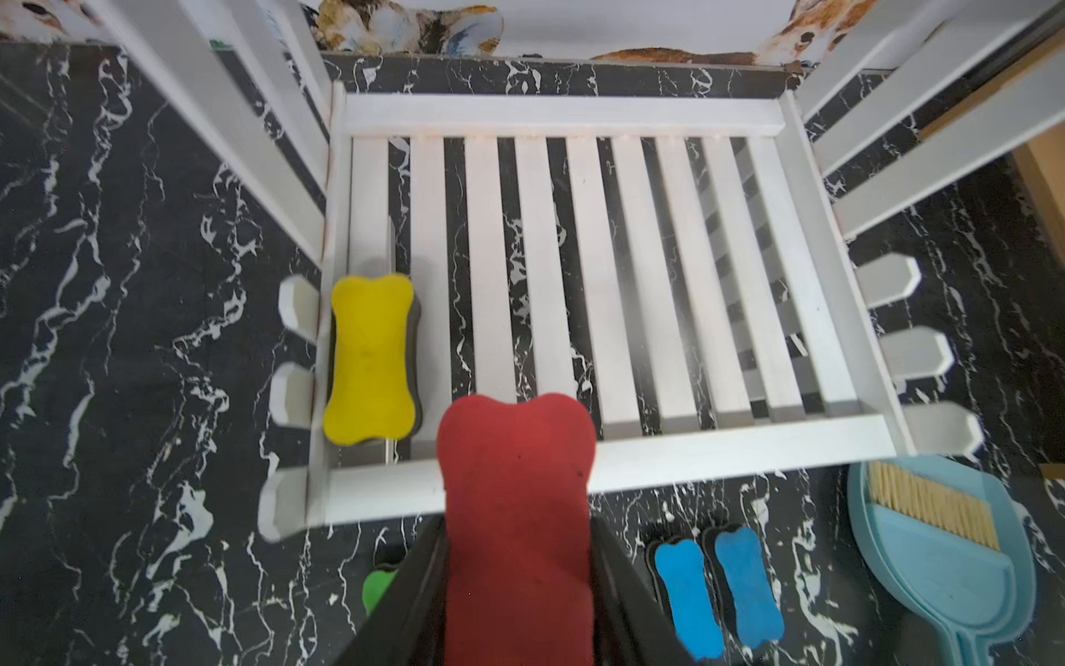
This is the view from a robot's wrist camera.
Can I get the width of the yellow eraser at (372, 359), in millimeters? Approximately 37 mm
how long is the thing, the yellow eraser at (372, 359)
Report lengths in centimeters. Approximately 6.8 cm
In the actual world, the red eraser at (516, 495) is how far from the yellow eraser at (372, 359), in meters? Approximately 0.099 m
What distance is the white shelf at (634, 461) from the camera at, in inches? Approximately 6.7 in
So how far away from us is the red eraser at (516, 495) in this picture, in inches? Approximately 3.6 in
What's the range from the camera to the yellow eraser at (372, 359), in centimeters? Approximately 16.3 cm
